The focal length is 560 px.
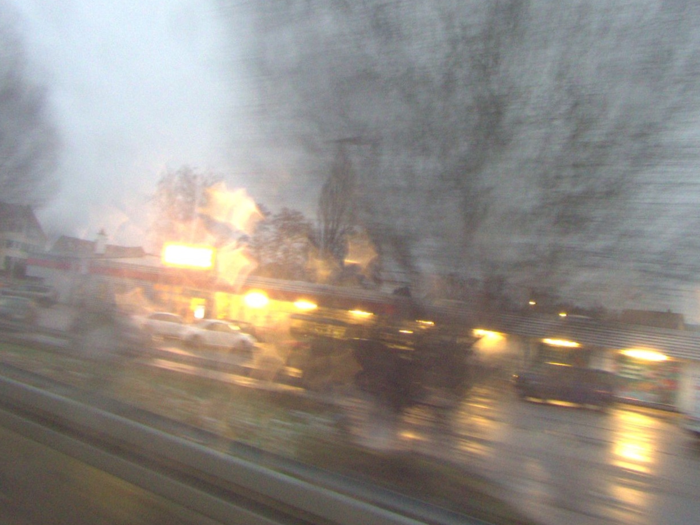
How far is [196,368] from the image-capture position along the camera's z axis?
62.0 ft

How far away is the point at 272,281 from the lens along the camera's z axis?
44.6 meters

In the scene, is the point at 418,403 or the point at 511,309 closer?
the point at 511,309

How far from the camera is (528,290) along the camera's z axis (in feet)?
17.3

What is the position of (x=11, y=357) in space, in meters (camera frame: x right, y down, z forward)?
(-11.40, 3.11, 19.17)

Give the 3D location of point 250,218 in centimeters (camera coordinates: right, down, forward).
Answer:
(-89, -38, 517)

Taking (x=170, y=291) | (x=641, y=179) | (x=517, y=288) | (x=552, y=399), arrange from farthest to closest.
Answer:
(x=170, y=291) → (x=552, y=399) → (x=517, y=288) → (x=641, y=179)

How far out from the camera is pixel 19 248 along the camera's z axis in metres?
13.5

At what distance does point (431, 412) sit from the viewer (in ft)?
31.1

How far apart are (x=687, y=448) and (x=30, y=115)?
2161 centimetres

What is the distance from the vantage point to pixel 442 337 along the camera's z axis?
5416mm

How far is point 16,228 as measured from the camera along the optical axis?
1359 centimetres

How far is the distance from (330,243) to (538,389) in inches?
104

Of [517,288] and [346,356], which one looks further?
[346,356]

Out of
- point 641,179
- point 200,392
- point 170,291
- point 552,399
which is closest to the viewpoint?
point 641,179

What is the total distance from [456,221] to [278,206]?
1771 millimetres

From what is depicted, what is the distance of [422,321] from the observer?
5461mm

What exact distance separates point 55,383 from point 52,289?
34197mm

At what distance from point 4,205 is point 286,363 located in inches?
299

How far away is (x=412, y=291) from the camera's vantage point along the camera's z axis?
17.3 ft

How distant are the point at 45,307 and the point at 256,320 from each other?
1666cm

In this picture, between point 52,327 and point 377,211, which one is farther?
point 52,327

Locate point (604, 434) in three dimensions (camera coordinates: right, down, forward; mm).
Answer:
(8984, 5816, 19250)
